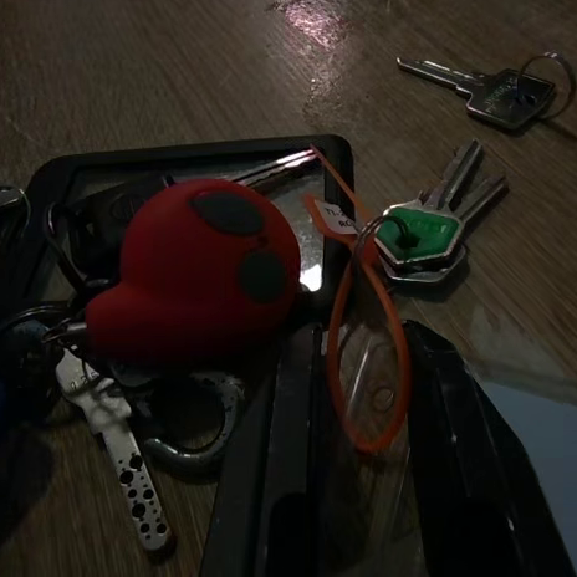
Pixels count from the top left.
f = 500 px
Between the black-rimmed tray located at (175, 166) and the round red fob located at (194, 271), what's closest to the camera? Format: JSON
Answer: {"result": "round red fob"}
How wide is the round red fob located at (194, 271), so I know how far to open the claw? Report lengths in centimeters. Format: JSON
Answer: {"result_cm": 3.9}
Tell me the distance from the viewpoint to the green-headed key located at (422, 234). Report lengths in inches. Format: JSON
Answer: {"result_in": 5.2}
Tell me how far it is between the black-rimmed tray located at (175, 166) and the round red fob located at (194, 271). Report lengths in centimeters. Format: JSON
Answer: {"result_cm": 7.5}
